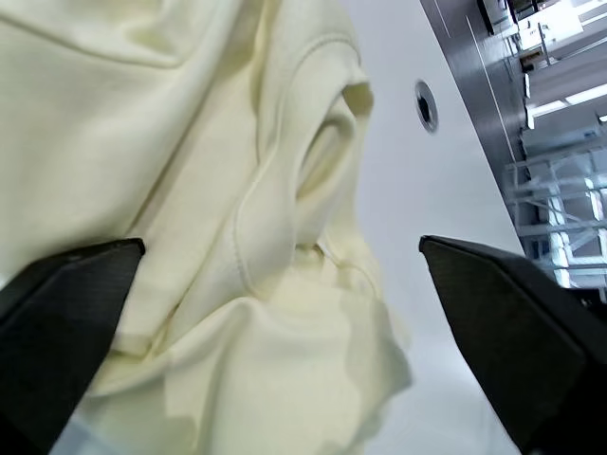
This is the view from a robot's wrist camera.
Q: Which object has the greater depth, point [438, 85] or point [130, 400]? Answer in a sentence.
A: Between point [130, 400] and point [438, 85], the one that lies farther from the camera is point [438, 85].
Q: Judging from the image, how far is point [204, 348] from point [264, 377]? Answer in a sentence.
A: The distance from point [204, 348] to point [264, 377] is 2.6 centimetres.
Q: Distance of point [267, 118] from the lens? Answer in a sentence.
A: The depth of point [267, 118] is 10.5 centimetres.
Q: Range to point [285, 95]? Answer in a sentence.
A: Along the camera's viewing axis, point [285, 95] is 10.5 centimetres out.
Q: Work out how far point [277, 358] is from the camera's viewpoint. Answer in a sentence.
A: The distance between the lens and point [277, 358] is 10.7 centimetres.
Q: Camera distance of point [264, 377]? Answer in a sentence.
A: The range from the camera to point [264, 377] is 10.4 centimetres.
